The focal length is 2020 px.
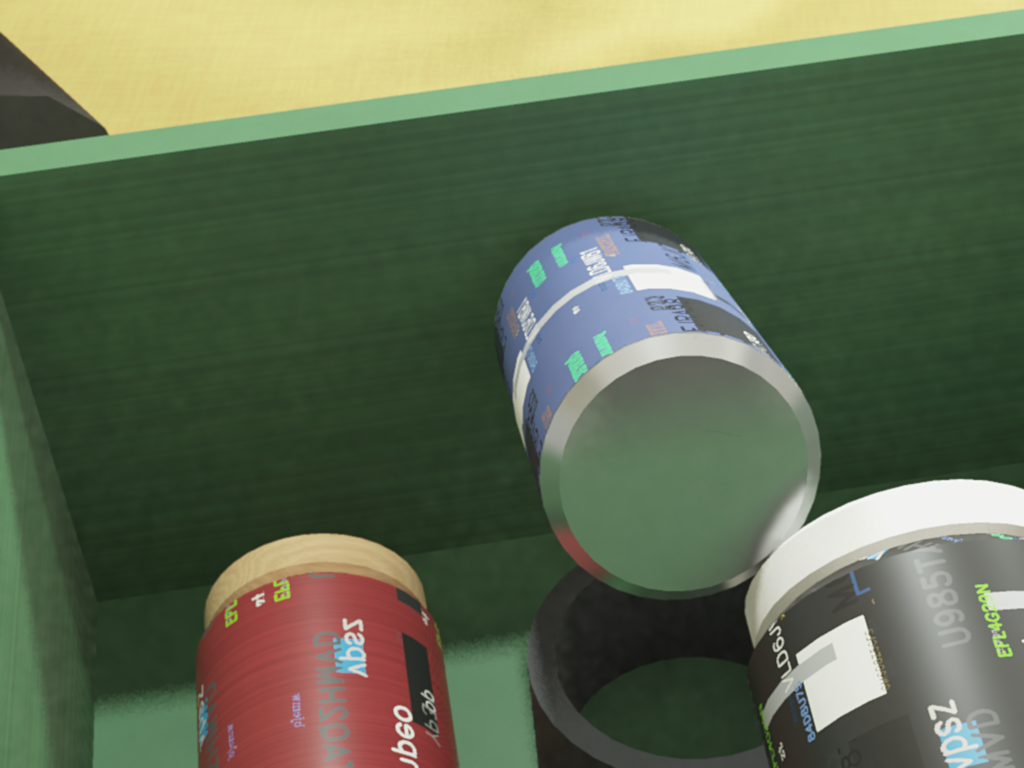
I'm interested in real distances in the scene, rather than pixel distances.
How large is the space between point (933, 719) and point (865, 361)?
0.223 m

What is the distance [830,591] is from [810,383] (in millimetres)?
191

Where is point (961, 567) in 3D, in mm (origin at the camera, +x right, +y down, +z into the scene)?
(98, 40, 438)

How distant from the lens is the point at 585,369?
46.0 cm

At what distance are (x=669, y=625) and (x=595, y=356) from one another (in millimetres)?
165

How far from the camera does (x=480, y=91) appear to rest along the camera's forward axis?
554mm

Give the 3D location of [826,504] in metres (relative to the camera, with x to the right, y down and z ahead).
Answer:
(0.103, 0.039, 0.659)

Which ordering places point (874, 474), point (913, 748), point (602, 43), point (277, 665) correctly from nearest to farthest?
point (913, 748) < point (277, 665) < point (874, 474) < point (602, 43)

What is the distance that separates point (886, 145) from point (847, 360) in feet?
0.262

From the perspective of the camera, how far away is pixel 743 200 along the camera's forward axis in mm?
580

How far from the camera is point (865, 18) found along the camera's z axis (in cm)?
88.3

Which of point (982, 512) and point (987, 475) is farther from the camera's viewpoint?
point (987, 475)

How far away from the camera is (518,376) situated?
0.513m

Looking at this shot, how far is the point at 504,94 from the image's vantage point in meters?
0.552

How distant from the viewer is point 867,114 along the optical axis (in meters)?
0.566

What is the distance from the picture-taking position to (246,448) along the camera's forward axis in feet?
2.021

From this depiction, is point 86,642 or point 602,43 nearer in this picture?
point 86,642
